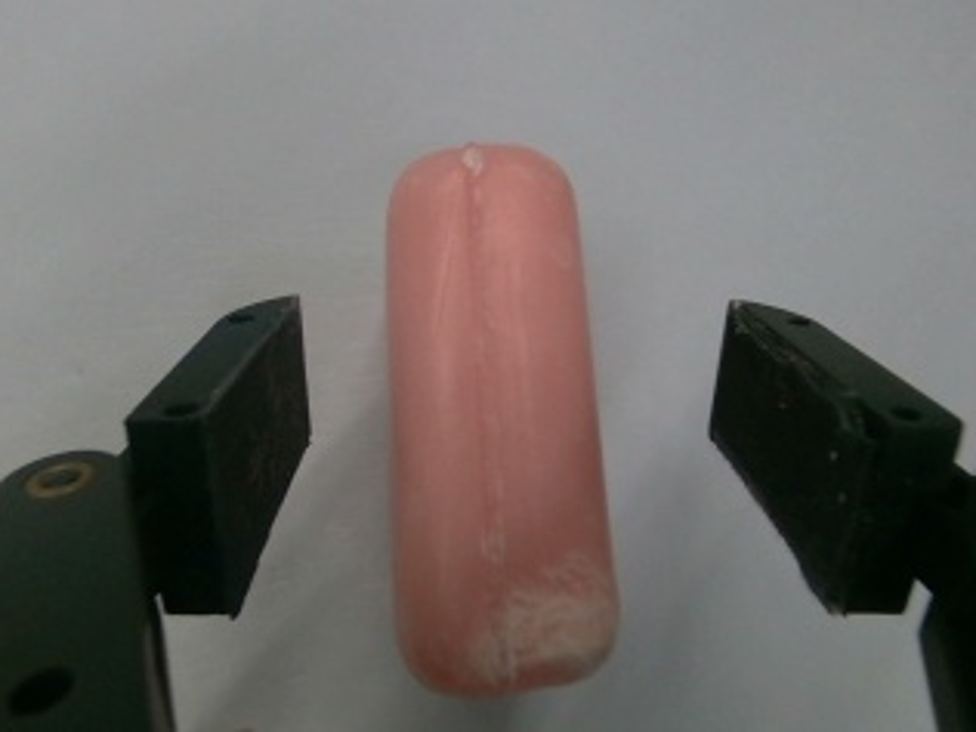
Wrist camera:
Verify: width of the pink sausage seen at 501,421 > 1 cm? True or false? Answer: true
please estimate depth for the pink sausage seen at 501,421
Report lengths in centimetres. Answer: Depth: 8.9 cm.
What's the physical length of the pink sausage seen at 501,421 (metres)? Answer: 0.077 m end to end.
